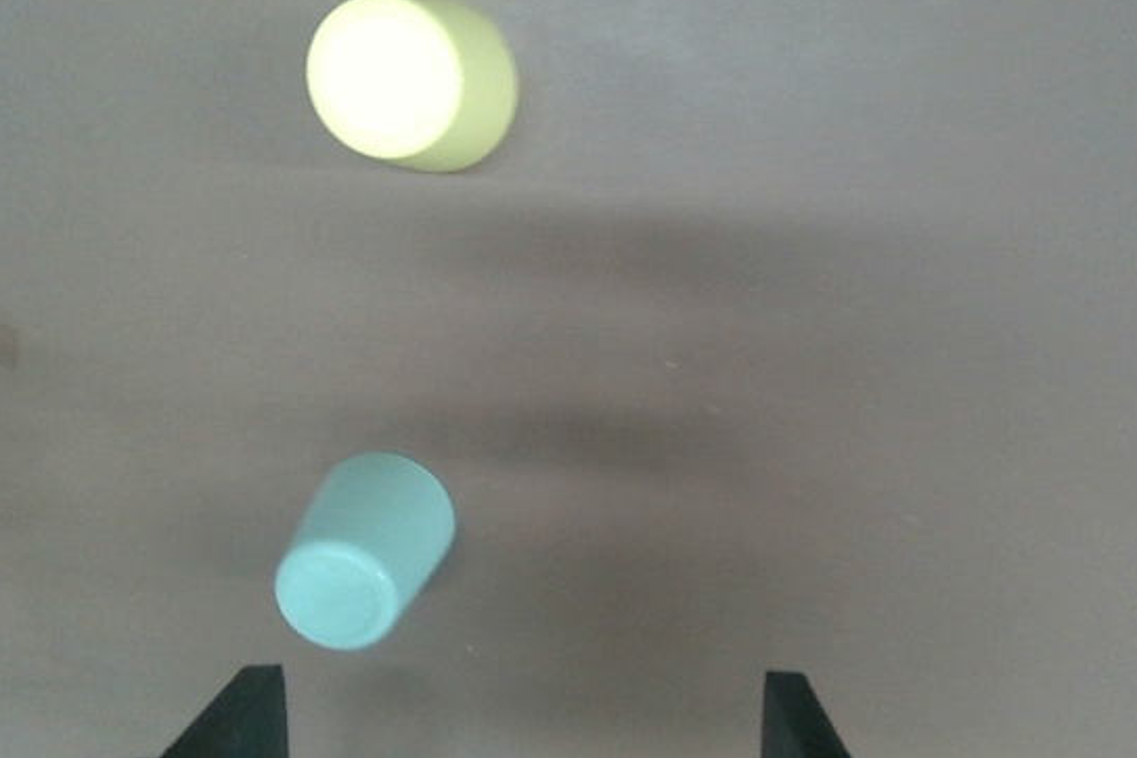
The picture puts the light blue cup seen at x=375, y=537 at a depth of 37.0 centimeters.
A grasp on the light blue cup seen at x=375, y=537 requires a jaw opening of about 6.4 centimeters.
